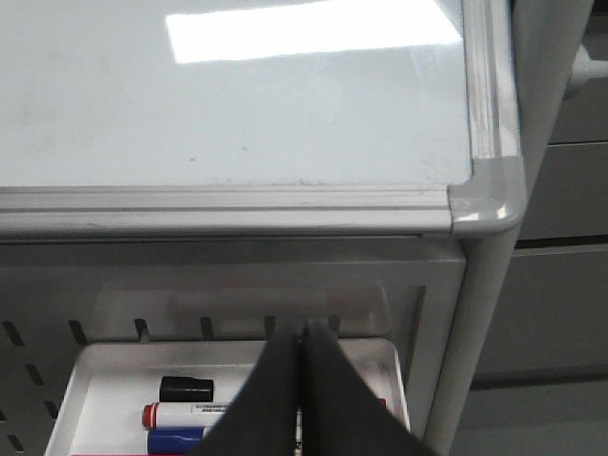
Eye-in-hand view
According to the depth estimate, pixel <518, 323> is 996 millimetres from the camera.
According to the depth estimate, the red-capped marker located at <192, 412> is 327 millimetres from the camera.
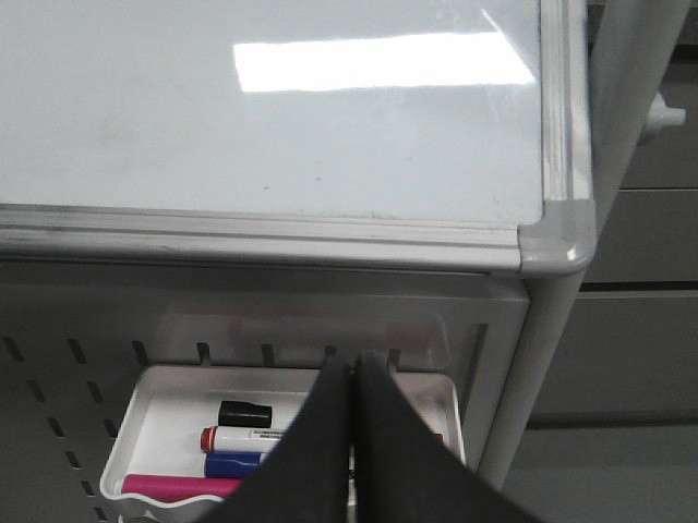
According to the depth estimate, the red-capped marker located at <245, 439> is 323 millimetres from the camera.
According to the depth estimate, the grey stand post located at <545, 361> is 313 millimetres from the camera.
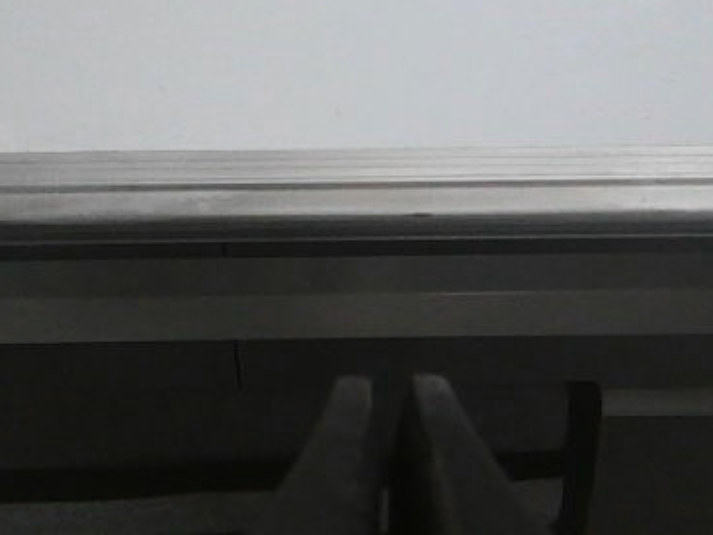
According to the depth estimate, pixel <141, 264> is 251 millimetres from the camera.
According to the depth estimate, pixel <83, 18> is 250 millimetres from the camera.
